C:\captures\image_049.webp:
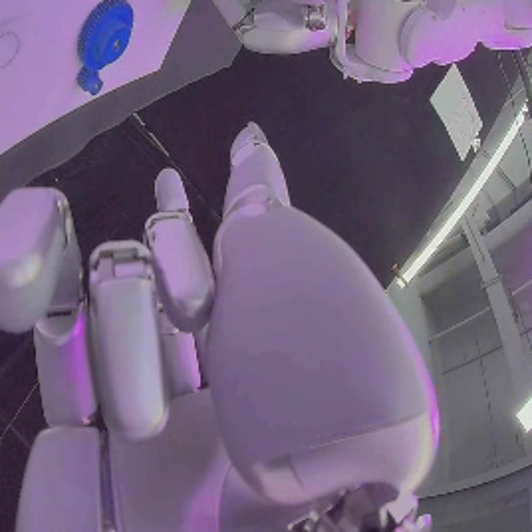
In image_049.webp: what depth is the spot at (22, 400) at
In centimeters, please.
About 46.9 centimeters.
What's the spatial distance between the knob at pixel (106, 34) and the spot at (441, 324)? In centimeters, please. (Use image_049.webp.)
About 347.6 centimeters.
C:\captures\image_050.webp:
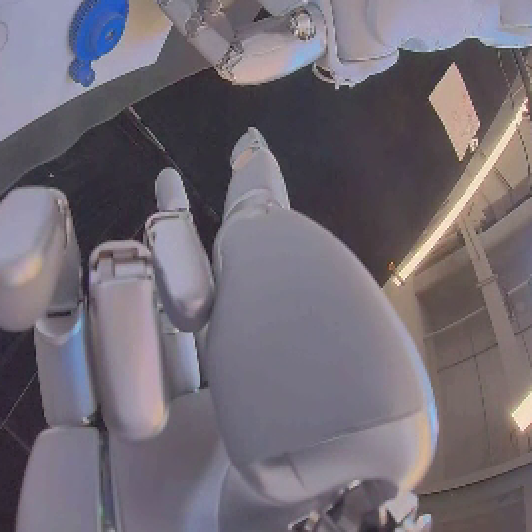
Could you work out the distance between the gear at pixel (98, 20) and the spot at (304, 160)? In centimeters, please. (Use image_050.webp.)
About 89.1 centimeters.
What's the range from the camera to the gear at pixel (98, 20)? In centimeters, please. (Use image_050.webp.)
About 15.2 centimeters.
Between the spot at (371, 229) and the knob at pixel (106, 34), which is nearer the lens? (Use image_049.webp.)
The knob at pixel (106, 34).
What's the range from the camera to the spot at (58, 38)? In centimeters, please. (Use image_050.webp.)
About 14.2 centimeters.
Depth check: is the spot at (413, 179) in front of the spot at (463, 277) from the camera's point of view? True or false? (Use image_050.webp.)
True.
